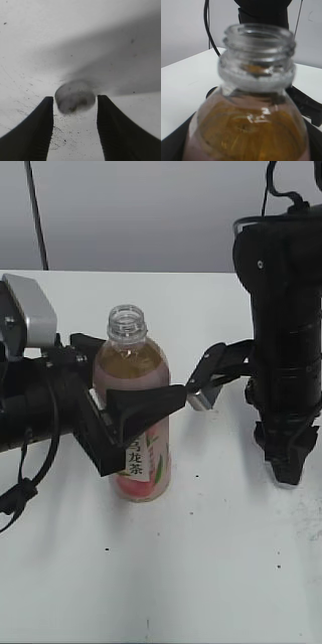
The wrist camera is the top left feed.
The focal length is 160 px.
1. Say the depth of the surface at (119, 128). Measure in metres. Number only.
0.079
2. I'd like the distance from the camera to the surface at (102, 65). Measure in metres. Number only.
0.118
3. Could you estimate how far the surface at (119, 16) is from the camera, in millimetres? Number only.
96
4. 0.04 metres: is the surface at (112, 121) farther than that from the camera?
Yes
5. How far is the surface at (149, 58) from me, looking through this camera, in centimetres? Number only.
11.0
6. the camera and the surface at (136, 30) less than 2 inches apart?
No
